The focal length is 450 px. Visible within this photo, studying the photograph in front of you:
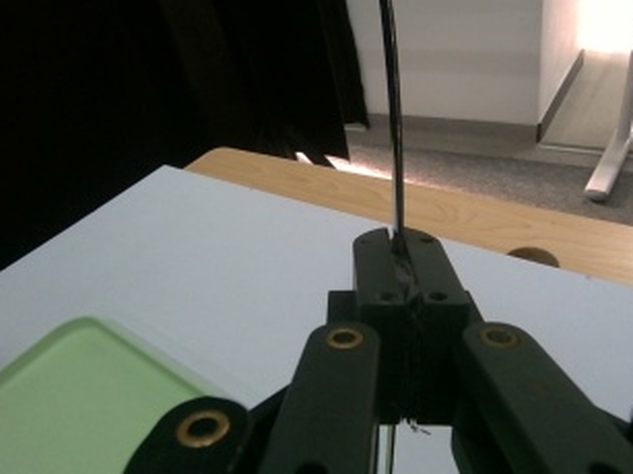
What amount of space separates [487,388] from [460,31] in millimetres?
1735

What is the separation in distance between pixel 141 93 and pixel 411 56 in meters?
1.00

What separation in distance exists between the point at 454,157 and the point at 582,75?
0.81m

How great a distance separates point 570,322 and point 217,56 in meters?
1.37

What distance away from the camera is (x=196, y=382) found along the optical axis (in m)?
0.36

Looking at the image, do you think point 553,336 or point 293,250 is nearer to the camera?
point 553,336

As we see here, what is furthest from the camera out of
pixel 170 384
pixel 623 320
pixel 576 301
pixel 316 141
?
pixel 316 141

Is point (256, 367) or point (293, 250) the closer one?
point (256, 367)

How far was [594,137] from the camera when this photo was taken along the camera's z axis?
1.54 meters

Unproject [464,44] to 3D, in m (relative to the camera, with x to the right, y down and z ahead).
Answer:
(0.533, -0.692, 1.568)

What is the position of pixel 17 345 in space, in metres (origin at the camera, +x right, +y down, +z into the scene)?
(-0.294, 0.107, 0.467)

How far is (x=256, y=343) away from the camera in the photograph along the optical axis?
1.258 ft

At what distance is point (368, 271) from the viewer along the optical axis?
9.2 centimetres

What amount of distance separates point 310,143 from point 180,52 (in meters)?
0.47

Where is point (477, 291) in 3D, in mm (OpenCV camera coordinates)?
(133, 45, 359)

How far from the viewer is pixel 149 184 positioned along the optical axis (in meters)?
0.67

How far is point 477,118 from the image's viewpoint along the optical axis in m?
1.71

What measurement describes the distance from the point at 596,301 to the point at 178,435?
350 mm

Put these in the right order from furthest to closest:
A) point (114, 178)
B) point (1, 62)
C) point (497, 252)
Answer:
1. point (114, 178)
2. point (1, 62)
3. point (497, 252)

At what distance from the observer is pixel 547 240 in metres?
0.41

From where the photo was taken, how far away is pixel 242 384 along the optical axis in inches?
13.97

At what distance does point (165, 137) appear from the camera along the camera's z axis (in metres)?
1.44

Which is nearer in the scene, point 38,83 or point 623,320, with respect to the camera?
point 623,320
